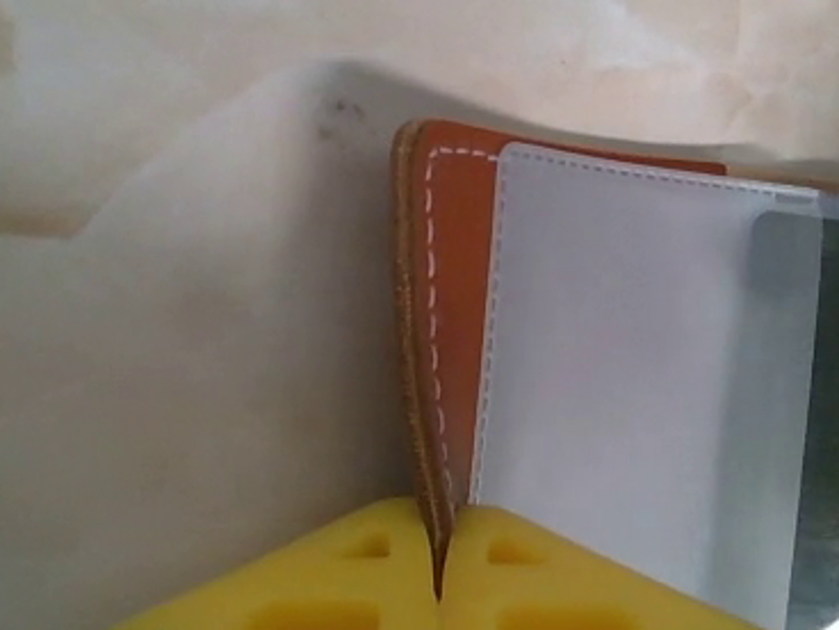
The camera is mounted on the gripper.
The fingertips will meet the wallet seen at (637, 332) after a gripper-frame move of 2.4 cm right, 1.2 cm up and 2.4 cm forward.
